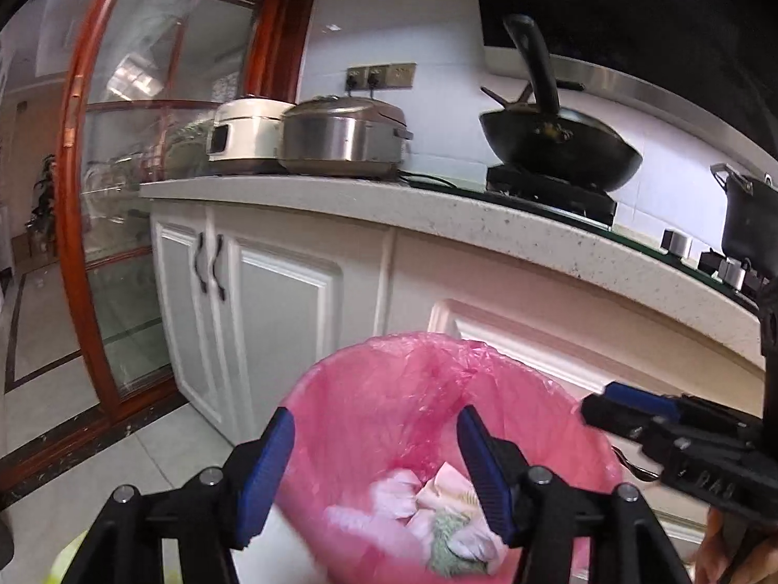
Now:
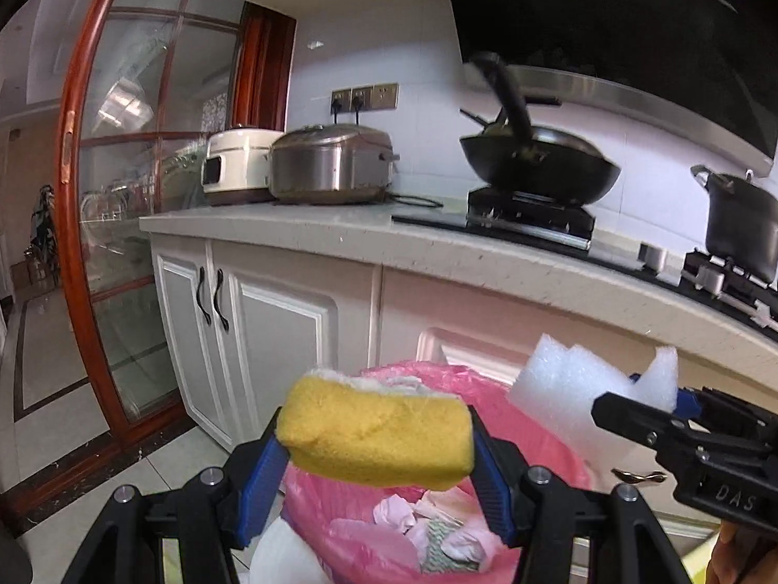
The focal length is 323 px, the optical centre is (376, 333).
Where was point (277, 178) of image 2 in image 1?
[286, 146]
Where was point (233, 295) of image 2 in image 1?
[233, 262]
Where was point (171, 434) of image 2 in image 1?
[161, 410]
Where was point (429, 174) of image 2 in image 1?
[443, 155]
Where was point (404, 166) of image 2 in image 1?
[417, 147]
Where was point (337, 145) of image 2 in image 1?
[351, 115]
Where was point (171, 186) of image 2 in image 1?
[176, 157]
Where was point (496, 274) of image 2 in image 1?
[523, 241]
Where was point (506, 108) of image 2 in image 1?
[533, 79]
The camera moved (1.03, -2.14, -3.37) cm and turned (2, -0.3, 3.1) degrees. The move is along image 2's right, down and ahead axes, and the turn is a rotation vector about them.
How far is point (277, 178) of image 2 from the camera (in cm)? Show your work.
Same point in image 1: (286, 146)
Lens distortion: too large to triangulate
Depth: about 67.1 cm
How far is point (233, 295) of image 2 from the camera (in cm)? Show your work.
Same point in image 1: (233, 262)
Lens distortion: too large to triangulate
Depth: about 56.0 cm
